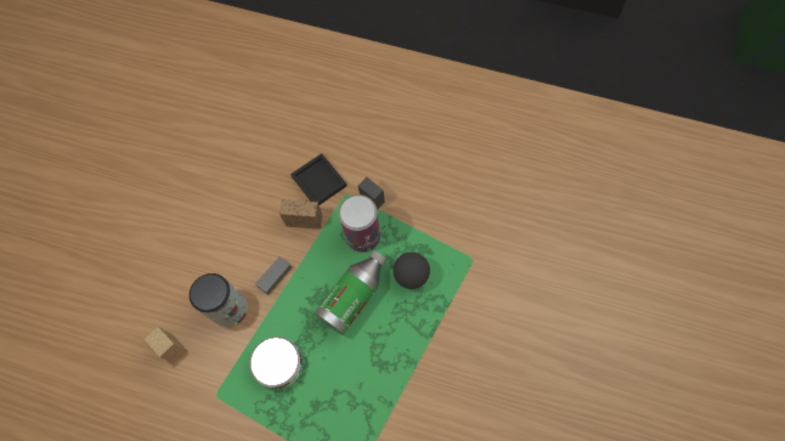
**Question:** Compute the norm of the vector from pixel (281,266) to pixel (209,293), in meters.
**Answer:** About 0.16 m.

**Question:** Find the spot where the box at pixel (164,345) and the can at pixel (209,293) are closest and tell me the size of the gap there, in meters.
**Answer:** About 0.07 m.

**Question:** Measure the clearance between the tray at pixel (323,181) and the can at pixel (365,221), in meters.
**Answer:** About 0.07 m.

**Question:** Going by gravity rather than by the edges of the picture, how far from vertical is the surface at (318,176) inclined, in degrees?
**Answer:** About 90 degrees.

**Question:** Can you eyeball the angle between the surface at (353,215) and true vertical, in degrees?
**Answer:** About 90 degrees.

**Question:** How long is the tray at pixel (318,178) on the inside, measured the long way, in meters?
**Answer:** About 0.07 m.

